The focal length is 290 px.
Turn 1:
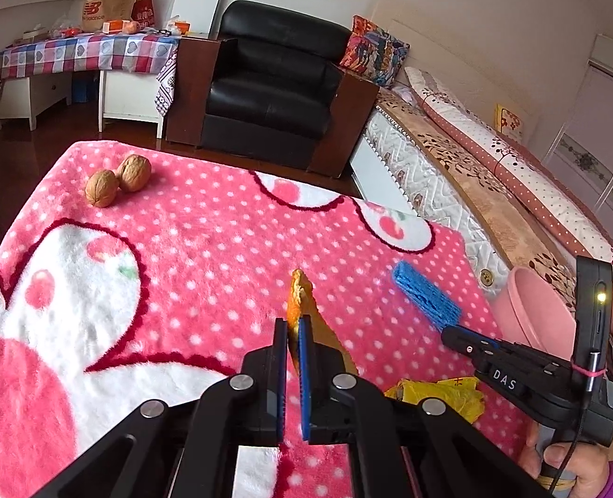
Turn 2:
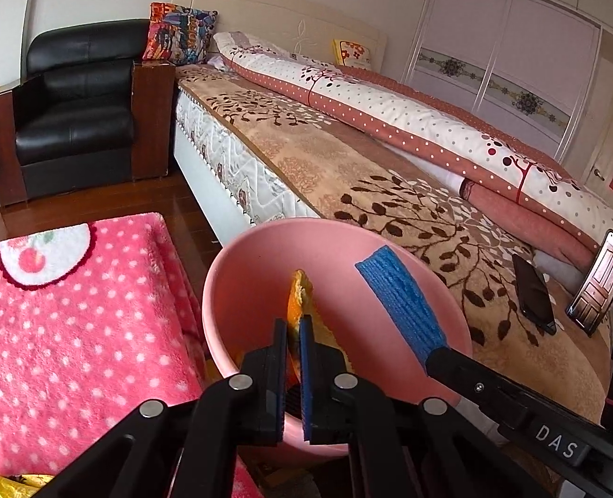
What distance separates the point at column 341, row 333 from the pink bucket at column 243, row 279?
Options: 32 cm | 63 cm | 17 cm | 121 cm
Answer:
17 cm
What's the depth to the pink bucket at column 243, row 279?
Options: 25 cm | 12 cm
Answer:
25 cm
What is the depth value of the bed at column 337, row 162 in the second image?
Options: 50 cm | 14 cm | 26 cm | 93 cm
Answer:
50 cm
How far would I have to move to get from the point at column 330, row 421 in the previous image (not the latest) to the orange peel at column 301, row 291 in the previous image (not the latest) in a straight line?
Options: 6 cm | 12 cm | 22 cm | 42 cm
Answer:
6 cm
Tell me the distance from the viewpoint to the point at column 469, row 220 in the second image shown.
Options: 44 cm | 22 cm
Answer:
44 cm
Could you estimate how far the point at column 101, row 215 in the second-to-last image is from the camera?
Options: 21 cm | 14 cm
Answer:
21 cm
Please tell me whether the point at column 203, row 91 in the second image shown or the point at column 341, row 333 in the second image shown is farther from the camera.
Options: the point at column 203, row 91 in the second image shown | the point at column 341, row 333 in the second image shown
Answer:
the point at column 203, row 91 in the second image shown
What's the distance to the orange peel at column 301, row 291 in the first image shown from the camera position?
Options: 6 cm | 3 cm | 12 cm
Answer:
12 cm
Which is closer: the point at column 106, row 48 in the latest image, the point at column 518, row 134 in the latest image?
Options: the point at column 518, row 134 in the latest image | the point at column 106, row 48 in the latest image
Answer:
the point at column 106, row 48 in the latest image
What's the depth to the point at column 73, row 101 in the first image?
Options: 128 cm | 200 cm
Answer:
128 cm
